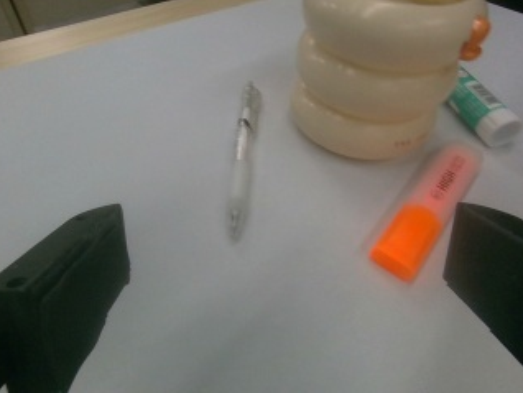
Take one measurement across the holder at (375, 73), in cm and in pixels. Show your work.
Physical size ≈ 9.2 cm
Edges: (298, 79), (456, 79)
Size in the image = 456 - 298 = 158 px
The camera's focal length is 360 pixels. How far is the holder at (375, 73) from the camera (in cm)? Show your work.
Distance = focal length · physical size / size in the image = 360 · 9.2 / 158 = 21.0 cm
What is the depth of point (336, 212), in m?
0.210
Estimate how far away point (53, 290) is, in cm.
6.1
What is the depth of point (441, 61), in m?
0.181
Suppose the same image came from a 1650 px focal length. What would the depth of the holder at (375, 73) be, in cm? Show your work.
Distance = focal length · physical size / size in the image = 1650 · 9.2 / 158 = 96.1 cm
